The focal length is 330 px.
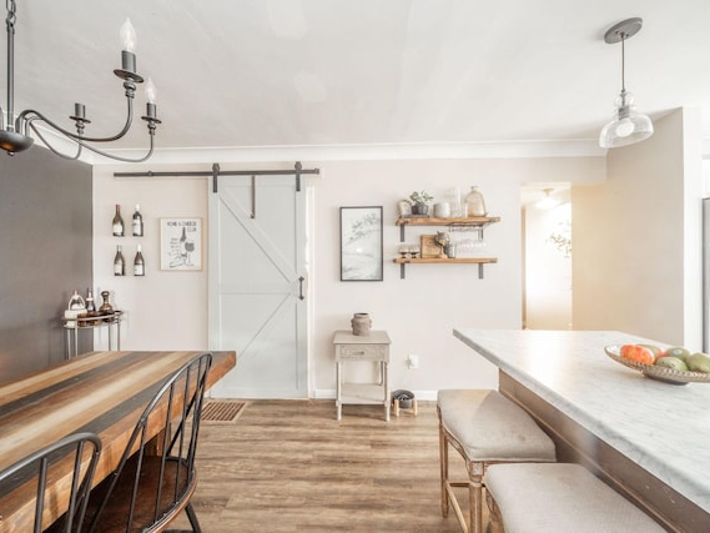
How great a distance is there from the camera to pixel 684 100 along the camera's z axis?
2.40m

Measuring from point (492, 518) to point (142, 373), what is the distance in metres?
1.53

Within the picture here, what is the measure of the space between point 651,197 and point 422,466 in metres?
2.77

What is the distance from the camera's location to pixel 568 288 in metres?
5.53

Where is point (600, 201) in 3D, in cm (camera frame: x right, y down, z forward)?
(242, -64, 337)

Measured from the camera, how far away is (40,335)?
2.76 meters

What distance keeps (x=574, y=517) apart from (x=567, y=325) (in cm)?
542

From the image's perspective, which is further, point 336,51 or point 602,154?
point 602,154

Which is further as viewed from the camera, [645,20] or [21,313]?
[21,313]

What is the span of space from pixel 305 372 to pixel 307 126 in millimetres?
2256

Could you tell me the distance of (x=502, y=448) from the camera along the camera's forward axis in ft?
4.07

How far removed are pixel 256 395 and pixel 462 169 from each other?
2981 millimetres

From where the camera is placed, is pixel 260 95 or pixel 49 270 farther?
pixel 49 270

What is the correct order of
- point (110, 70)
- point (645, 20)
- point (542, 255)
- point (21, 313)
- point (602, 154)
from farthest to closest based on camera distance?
point (542, 255) > point (602, 154) > point (21, 313) > point (110, 70) > point (645, 20)

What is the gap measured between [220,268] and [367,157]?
5.98 feet

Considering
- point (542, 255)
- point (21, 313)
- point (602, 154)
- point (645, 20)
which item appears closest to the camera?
point (645, 20)

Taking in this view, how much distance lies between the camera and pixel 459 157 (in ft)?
10.7

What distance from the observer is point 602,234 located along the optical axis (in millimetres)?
3357

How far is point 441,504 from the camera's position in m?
1.82

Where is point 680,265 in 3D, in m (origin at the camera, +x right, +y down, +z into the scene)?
(2.39, -0.01, 2.52)

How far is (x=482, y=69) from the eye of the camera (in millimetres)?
1981

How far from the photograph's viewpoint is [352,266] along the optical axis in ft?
10.7

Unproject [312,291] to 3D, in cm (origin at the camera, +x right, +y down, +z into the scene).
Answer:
(-42, 25, 329)
